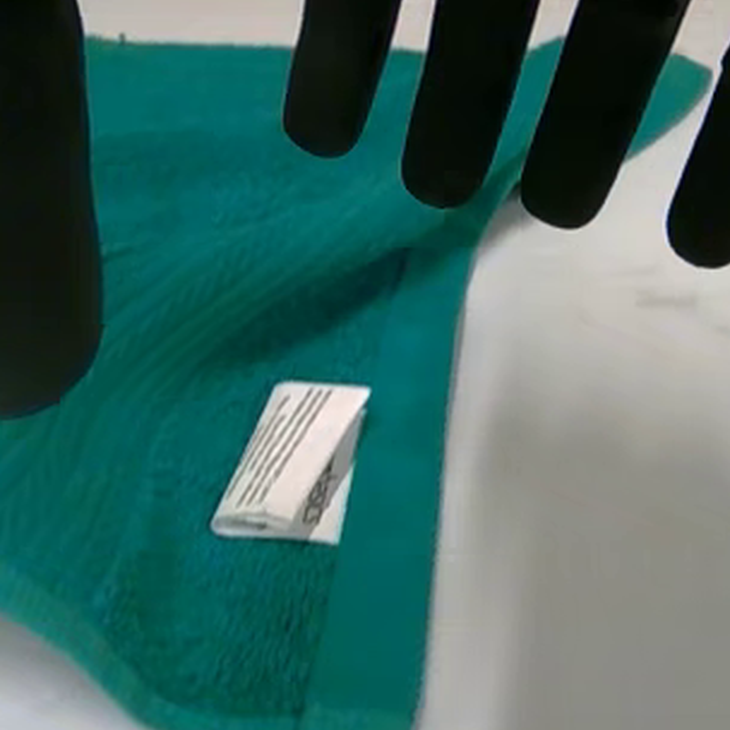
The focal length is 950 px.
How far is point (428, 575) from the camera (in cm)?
19.6
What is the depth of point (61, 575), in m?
0.191
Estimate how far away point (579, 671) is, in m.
0.180
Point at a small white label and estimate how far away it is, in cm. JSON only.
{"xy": [291, 464], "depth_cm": 21.2}
